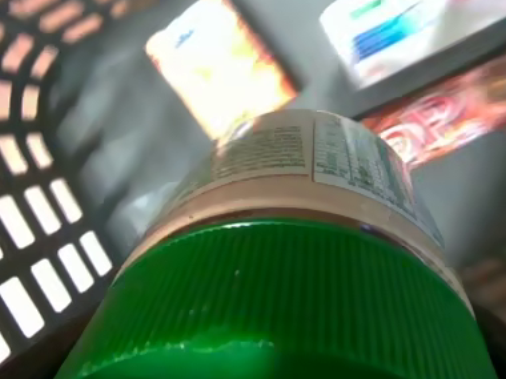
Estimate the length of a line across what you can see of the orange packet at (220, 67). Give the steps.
Actual size: about 5.7 cm
Endpoints: (180, 99), (260, 38)
Size in the image = sqrt((260 - 180)^2 + (99 - 38)^2) = 101 px
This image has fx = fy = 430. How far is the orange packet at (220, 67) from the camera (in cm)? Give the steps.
Distance from the camera = focal length * actual size / size in the image = 430 * 5.7 / 101 = 24.3 cm
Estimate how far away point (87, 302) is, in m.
0.23
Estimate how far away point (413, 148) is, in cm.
25.9
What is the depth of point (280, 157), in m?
0.09
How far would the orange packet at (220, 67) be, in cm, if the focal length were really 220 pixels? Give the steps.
Distance from the camera = focal length * actual size / size in the image = 220 * 5.7 / 101 = 12.4 cm
